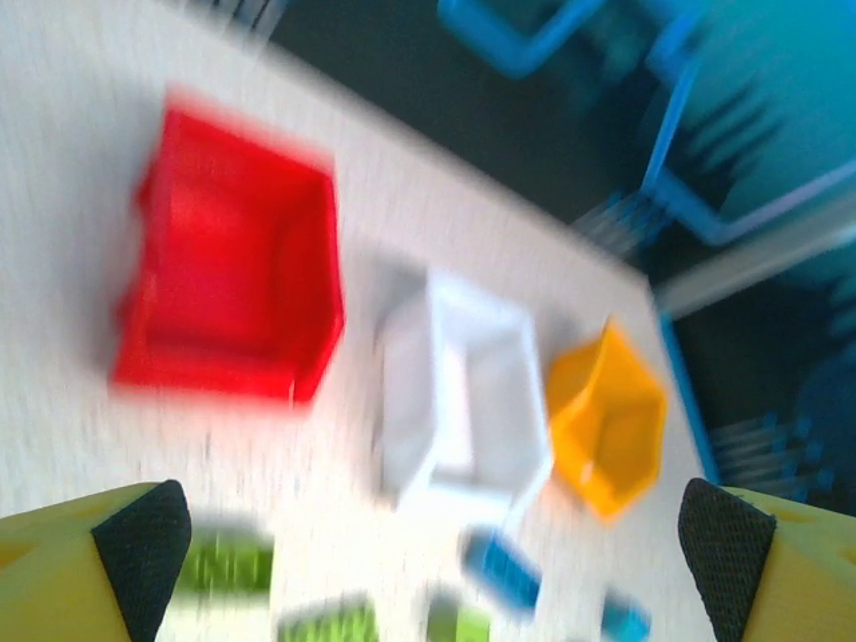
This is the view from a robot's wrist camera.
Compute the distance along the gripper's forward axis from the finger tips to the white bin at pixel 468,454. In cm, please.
29.1
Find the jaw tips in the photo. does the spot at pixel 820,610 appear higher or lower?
lower
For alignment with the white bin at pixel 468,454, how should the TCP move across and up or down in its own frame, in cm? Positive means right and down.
(+3.0, +24.3)
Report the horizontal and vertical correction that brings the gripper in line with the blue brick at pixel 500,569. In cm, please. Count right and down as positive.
(+5.2, +28.7)
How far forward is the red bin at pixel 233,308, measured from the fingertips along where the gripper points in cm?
26.4
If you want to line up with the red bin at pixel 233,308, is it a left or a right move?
left
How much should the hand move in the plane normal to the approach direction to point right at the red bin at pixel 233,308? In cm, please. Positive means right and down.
(-14.5, +8.8)
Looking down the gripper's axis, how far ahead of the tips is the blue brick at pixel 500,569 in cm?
20.8
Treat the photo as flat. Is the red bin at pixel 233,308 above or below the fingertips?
above
